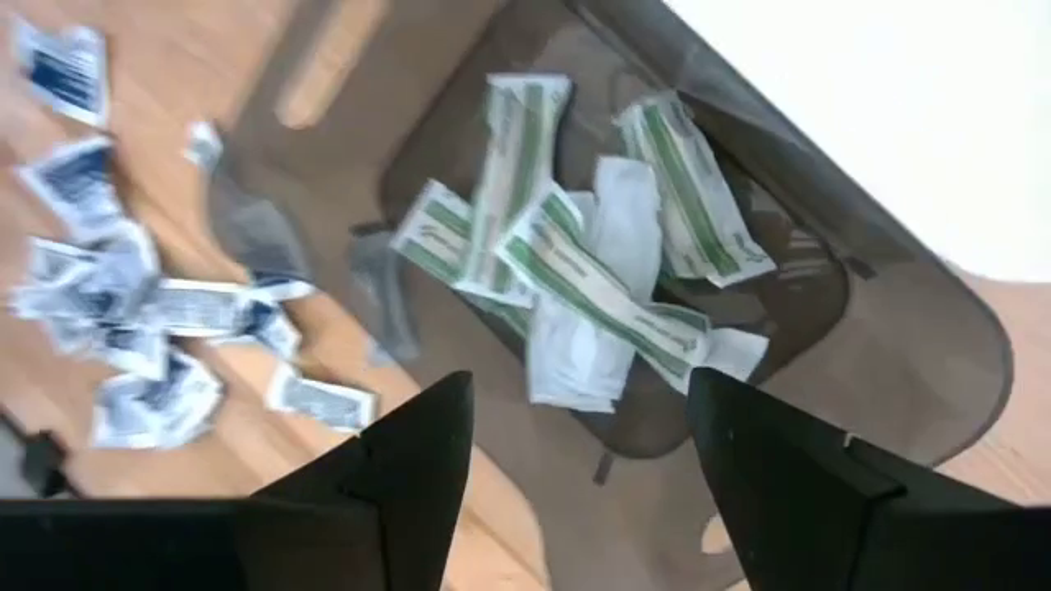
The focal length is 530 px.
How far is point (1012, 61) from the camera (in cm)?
15.7
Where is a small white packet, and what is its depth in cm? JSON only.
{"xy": [527, 99], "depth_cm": 19.9}
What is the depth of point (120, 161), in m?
0.285
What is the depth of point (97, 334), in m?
0.314
